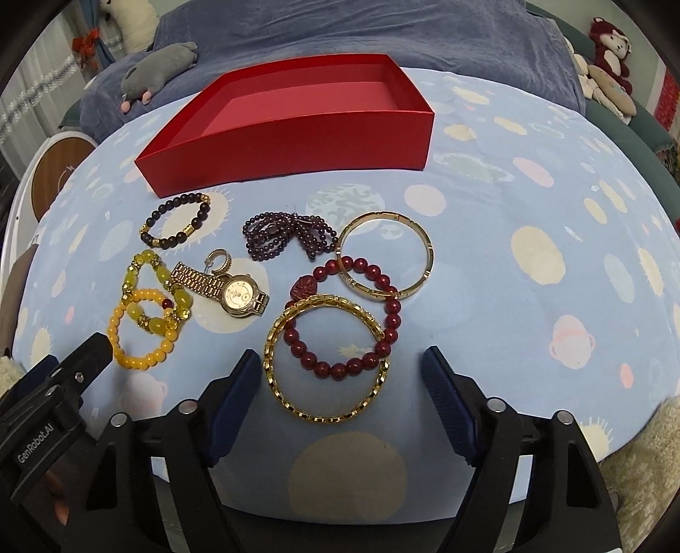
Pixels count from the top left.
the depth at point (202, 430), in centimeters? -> Maybe 6.3 cm.
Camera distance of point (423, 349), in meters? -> Roughly 0.119 m.
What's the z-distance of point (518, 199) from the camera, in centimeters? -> Somewhere near 16.6 cm.
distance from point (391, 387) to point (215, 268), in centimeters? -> Close to 12.2 cm.
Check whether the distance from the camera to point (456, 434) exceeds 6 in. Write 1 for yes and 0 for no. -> 0
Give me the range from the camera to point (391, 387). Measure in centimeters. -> It's about 11.2 cm away.
